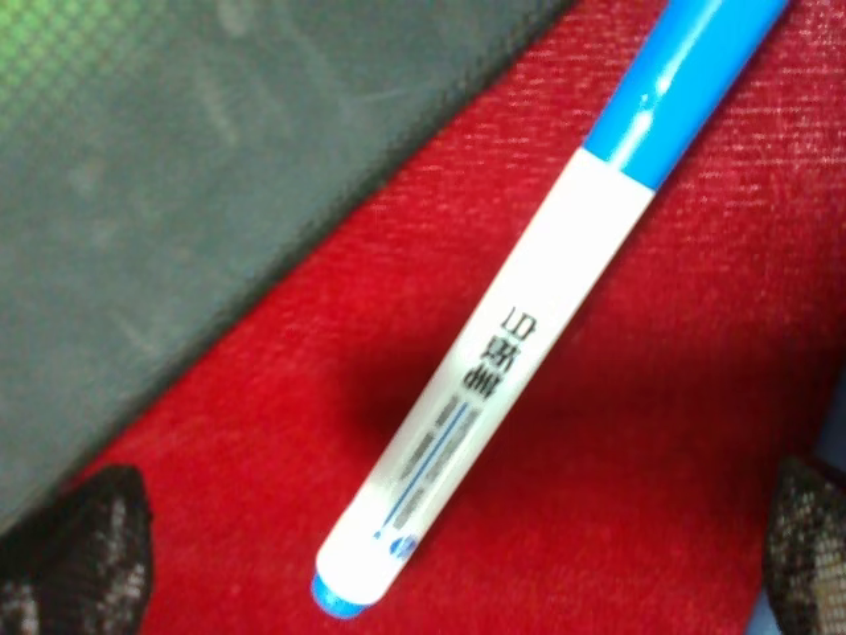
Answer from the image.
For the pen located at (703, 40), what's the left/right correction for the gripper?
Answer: 4 centimeters right
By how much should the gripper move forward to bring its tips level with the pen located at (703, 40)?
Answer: 3 centimeters
